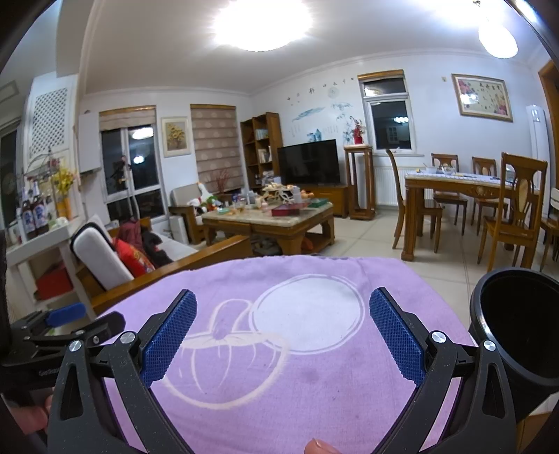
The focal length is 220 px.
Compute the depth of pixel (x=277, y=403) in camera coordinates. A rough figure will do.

6 inches.

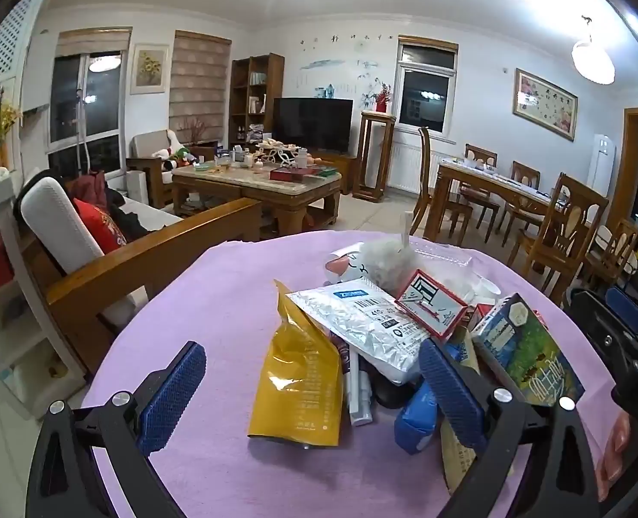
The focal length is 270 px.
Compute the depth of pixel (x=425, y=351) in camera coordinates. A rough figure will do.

4 inches.

